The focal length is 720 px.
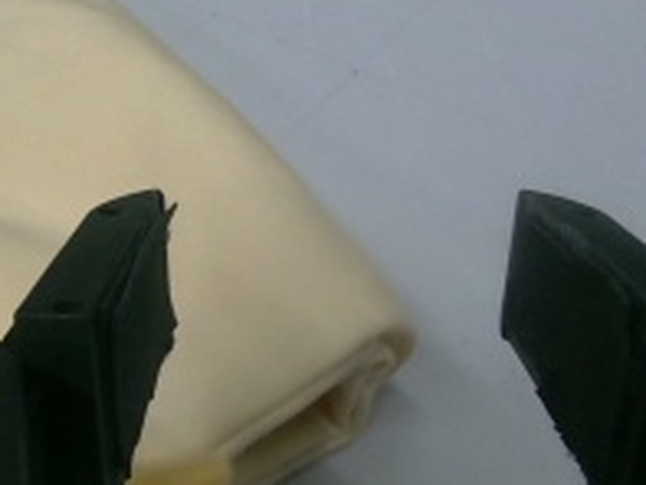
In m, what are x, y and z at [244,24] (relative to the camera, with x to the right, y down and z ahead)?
(-0.028, -0.076, 0.246)

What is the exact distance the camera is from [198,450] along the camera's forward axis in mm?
121

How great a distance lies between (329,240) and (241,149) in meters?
0.034

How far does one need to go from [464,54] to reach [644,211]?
0.078m

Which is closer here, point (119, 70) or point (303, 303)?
point (303, 303)

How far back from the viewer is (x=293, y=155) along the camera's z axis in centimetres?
20.3

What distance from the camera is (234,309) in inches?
5.38

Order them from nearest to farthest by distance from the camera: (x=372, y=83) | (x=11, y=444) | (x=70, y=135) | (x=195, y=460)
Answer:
(x=11, y=444)
(x=195, y=460)
(x=70, y=135)
(x=372, y=83)

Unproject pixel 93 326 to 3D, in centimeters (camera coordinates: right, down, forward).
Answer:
(-2.2, 0.8, 6.8)

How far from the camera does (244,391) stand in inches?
4.96

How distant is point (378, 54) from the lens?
23.3cm

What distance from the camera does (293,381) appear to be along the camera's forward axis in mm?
127

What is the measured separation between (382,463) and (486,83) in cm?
12.7

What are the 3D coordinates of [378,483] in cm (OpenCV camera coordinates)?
(1.1, 4.8, 14.4)

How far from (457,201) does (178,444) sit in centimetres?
10.3

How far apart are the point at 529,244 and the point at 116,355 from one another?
2.15 inches

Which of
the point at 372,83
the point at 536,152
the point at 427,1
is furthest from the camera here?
the point at 427,1

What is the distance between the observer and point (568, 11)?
247mm

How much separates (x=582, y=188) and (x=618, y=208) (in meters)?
0.010

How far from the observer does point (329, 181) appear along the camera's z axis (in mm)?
197

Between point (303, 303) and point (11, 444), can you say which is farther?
point (303, 303)

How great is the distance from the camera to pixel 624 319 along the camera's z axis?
7.5cm

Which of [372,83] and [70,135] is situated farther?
[372,83]
